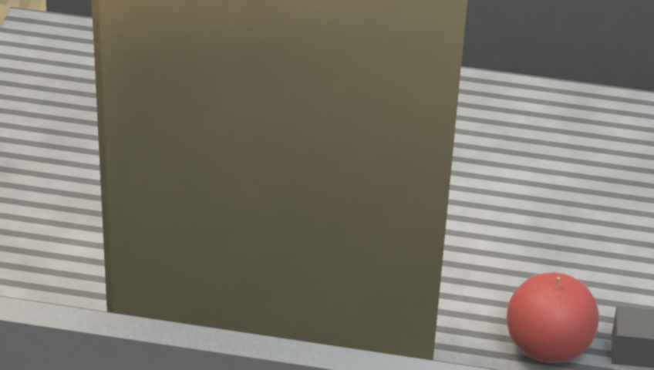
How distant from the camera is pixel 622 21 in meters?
2.299

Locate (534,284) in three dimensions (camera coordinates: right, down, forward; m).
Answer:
(0.184, 0.088, 1.822)

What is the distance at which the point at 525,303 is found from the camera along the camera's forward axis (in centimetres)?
181.4

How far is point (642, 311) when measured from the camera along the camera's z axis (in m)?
1.851

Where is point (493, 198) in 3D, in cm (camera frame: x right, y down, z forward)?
(16.4, 1.3, 202.1)

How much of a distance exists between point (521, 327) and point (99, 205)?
0.444 m

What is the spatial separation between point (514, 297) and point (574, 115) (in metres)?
0.352

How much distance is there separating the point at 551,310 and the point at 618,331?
2.83 inches

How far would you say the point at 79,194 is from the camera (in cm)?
200.5

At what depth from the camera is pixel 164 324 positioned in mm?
1266

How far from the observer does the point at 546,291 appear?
5.944ft

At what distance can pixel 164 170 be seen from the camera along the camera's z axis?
141.5cm

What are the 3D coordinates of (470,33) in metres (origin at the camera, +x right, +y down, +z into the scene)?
(0.164, -0.173, 2.346)

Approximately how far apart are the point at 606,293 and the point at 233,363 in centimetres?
74.1

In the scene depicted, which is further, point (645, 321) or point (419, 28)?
point (645, 321)

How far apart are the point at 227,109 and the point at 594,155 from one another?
769 millimetres

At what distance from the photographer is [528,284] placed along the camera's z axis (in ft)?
5.995

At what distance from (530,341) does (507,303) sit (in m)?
0.101

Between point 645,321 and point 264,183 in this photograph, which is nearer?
point 264,183

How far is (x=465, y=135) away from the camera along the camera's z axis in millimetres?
2095
